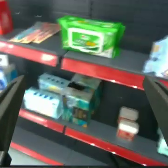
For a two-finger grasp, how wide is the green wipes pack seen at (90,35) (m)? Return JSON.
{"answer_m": 0.106}

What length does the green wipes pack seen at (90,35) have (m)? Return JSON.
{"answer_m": 0.189}

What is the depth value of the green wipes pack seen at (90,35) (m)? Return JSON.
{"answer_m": 0.469}

